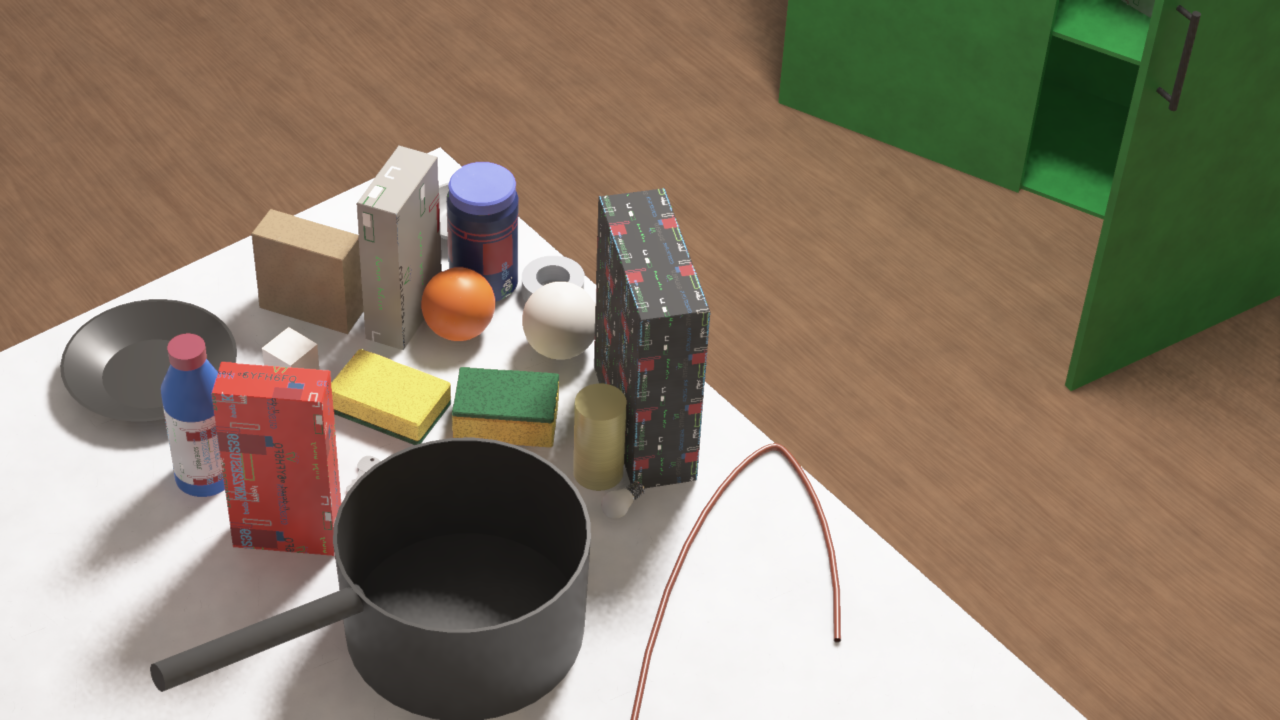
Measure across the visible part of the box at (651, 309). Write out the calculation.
Actual size: about 25.5 cm
Edge pixels: (647, 487), (655, 189)
Size in pixels = sqrt((655 - 647)^2 + (487 - 189)^2) = 298 px
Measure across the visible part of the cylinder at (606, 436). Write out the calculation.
Actual size: about 4.2 cm
Edge pixels: (574, 436), (624, 437)
Size in pixels = sqrt((624 - 574)^2 + (437 - 436)^2) = 50 px
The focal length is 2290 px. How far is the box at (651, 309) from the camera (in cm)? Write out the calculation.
Depth = focal length * actual size / size in pixels = 2290 * 25.5 / 298 = 196.0 cm
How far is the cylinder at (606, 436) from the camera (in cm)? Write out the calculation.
Depth = focal length * actual size / size in pixels = 2290 * 4.2 / 50 = 192.4 cm
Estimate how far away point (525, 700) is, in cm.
179.8
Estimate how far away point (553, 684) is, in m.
1.813
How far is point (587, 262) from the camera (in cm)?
344.3
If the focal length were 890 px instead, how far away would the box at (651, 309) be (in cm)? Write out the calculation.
Depth = focal length * actual size / size in pixels = 890 * 25.5 / 298 = 76.2 cm
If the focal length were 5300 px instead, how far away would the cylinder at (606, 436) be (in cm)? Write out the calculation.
Depth = focal length * actual size / size in pixels = 5300 * 4.2 / 50 = 445.2 cm
